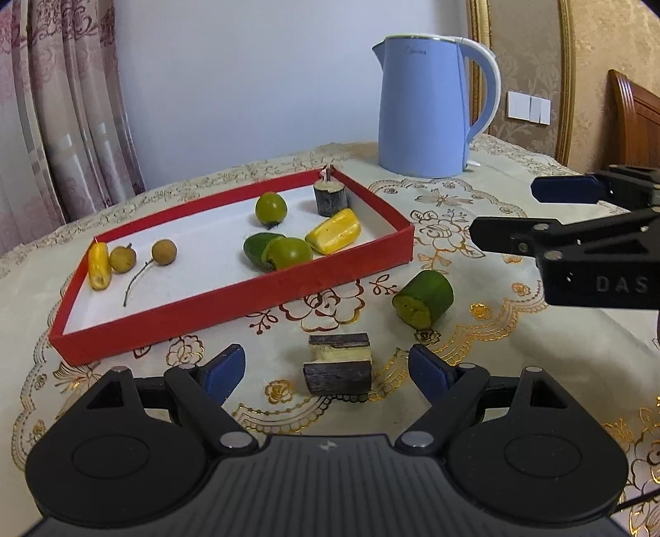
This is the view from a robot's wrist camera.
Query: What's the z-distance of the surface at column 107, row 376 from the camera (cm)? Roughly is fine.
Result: It's 8 cm away.
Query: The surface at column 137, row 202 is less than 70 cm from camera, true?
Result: yes
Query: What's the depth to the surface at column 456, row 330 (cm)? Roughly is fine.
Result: Close to 20 cm.
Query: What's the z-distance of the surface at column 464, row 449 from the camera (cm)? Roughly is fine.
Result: Looks like 5 cm.
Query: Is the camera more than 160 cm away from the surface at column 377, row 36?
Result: no
